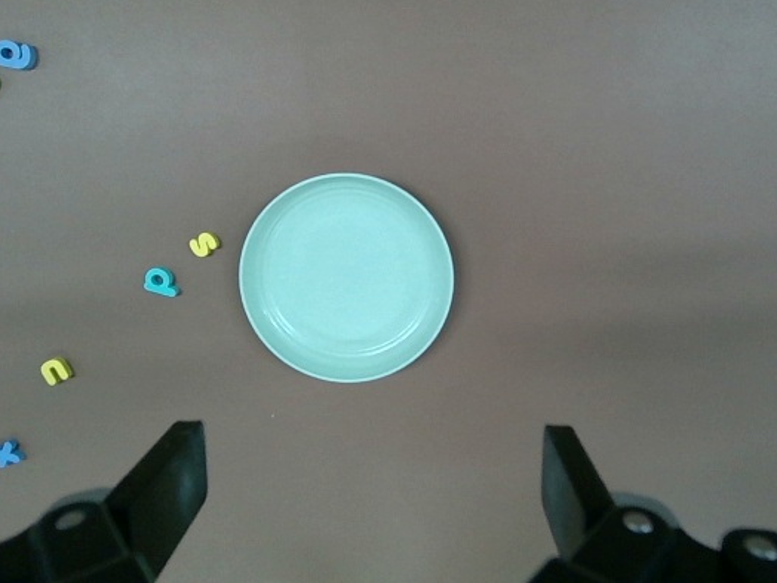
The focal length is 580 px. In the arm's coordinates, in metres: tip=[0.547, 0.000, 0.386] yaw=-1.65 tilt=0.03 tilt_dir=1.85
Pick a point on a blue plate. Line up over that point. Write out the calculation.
Blue plate: at (346, 263)
Where the gripper would land: (412, 241)
Gap right in the image ~ -0.064 m
Gap up in the image ~ -0.020 m
Image right, in the arm's axes = (cos(yaw), sin(yaw)) = (cos(-1.65), sin(-1.65)) = (-0.079, -0.997)
Image up, in the arm's axes = (-sin(yaw), cos(yaw)) = (0.997, -0.079)
Move = gap right * image right + gap up * image up = -0.064 * (-0.079, -0.997) + (-0.020) * (0.997, -0.079) = (-0.015, 0.065) m
Goal = tip + move = (0.547, 0.000) + (-0.015, 0.065) = (0.532, 0.065) m
Distance to move = sqrt((-0.015)**2 + 0.065**2) = 0.067 m
Lined up before moving (within 0.02 m)? 0.067 >= 0.02, so no
